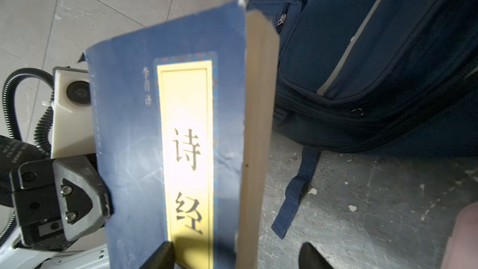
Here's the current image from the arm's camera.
Query: Fingers closer to the bag strap or the yellow label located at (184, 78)?
Result: yellow label
